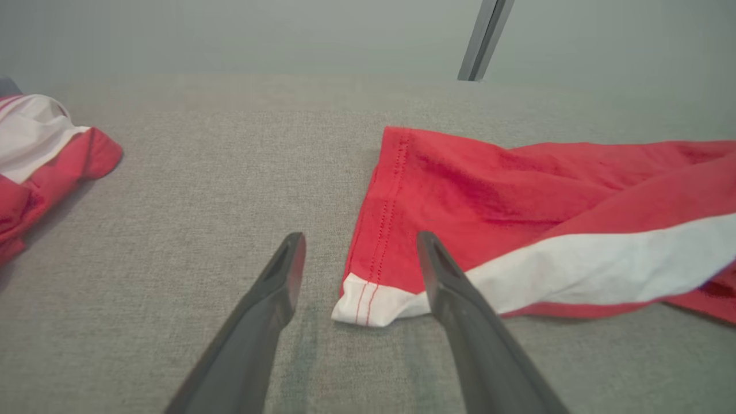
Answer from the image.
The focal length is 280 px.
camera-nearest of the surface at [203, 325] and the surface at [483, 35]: The surface at [203, 325]
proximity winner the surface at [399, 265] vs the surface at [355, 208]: The surface at [399, 265]
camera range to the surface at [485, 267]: 13.5 cm
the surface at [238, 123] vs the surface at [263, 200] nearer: The surface at [263, 200]
